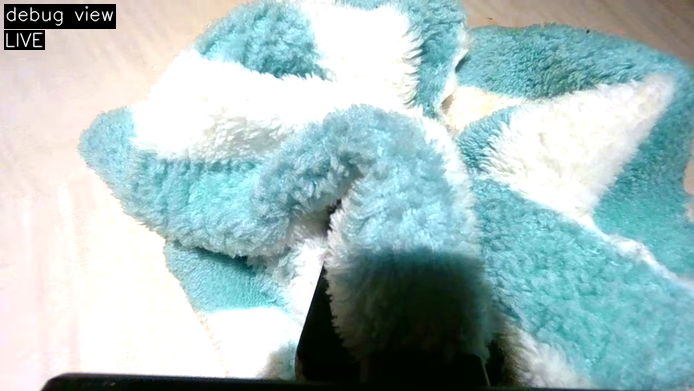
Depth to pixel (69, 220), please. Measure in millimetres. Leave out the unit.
147
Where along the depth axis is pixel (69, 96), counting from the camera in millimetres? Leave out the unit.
172
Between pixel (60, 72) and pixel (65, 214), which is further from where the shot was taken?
pixel (60, 72)
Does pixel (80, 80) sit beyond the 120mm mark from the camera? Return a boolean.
True
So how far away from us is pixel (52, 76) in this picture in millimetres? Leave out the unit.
175
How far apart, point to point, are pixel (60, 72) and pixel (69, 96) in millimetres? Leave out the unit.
17
